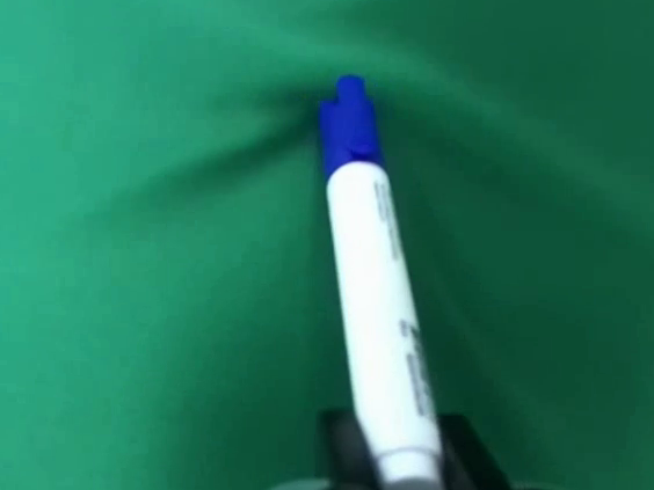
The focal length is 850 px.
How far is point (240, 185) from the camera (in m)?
0.24
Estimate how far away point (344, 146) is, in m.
0.21
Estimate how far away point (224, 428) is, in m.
0.23
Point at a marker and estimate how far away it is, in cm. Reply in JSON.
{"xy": [393, 406], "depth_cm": 15.8}
